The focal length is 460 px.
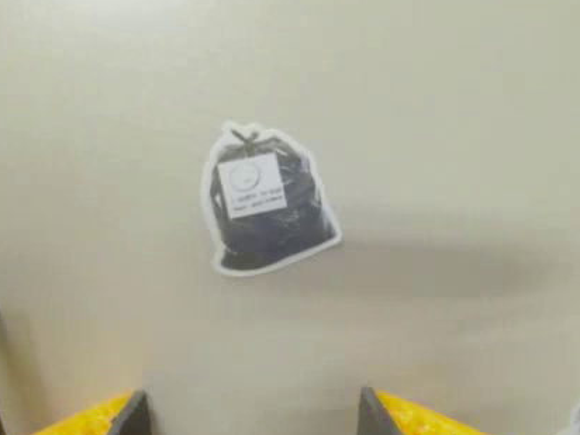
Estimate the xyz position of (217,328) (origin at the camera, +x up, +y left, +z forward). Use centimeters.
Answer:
(-4.4, 2.5, 15.5)

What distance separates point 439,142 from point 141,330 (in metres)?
0.131

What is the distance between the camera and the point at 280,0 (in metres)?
0.157

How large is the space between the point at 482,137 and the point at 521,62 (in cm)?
4.2

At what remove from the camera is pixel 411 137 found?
6.13 inches

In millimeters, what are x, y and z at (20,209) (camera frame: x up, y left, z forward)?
(4, 103, 155)

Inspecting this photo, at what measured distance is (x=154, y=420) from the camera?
0.155 m

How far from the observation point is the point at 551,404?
0.154m

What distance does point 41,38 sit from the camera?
0.156m

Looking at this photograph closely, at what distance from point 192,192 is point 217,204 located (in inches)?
0.40

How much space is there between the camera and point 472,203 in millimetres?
155

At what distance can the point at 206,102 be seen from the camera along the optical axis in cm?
15.6

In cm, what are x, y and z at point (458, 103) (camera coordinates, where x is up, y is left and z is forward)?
(4.7, -6.2, 15.6)

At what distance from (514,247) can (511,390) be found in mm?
65

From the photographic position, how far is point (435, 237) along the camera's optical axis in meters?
0.155

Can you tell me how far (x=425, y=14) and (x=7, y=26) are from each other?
6.87 inches

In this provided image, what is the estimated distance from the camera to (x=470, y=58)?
157 mm

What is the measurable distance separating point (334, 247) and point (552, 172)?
0.091m
